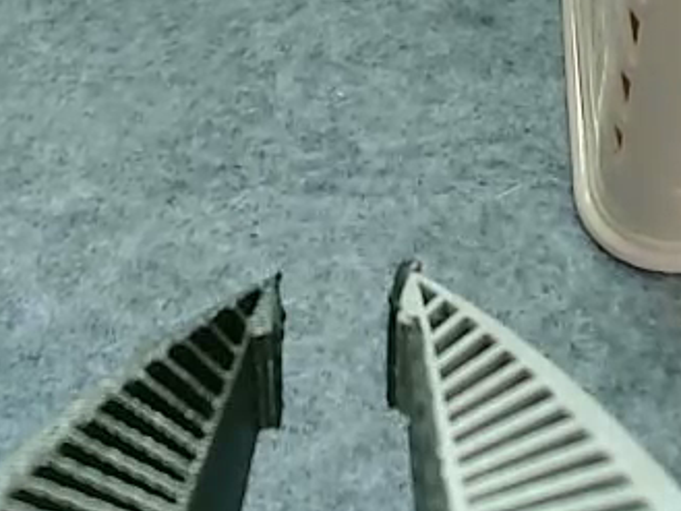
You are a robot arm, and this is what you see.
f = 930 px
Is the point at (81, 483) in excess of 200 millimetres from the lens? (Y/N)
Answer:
N
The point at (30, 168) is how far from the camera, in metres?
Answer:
0.232
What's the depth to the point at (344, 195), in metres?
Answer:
0.215
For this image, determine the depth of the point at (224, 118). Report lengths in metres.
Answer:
0.230
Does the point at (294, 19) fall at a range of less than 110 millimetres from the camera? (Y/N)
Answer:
N
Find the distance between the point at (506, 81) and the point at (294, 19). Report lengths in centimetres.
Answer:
5.9
